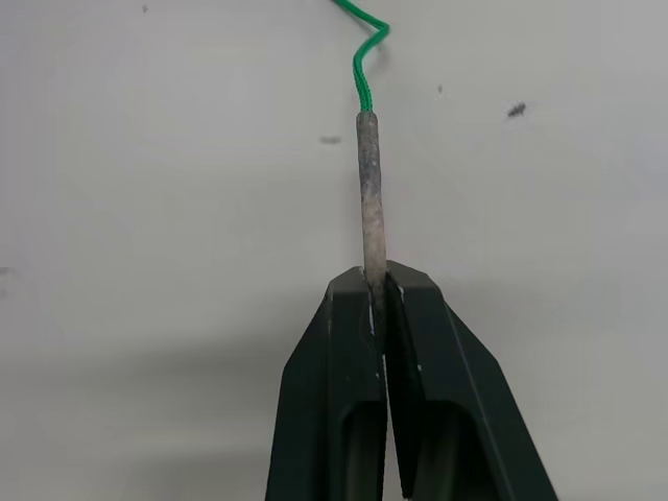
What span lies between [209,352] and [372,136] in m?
0.069

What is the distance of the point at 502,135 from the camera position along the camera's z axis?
0.415ft

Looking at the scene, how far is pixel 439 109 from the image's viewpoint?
12.5cm

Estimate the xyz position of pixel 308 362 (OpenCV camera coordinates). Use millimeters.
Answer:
(-4, 19, 68)

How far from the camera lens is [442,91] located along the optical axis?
127 millimetres

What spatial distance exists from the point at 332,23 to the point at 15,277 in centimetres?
12.1

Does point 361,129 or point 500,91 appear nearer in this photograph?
point 361,129

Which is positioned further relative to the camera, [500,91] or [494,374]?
[500,91]

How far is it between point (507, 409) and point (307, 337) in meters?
0.034

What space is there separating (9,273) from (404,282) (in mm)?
111

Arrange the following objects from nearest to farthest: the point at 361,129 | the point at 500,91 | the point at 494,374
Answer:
the point at 494,374 < the point at 361,129 < the point at 500,91

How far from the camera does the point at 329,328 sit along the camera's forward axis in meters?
0.070

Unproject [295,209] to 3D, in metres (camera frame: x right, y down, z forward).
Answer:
(-0.011, -0.011, 0.115)

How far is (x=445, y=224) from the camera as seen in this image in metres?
0.115

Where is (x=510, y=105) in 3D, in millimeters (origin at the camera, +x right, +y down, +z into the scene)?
(56, -45, 129)

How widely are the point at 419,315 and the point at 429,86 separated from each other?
85 mm

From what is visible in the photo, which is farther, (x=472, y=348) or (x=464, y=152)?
(x=464, y=152)

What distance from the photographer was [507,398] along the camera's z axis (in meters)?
0.062

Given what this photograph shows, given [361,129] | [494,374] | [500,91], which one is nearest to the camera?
[494,374]

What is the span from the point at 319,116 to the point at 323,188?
0.076 feet

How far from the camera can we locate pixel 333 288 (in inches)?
3.12

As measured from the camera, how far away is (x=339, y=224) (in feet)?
0.371

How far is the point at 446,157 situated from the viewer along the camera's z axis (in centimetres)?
12.1
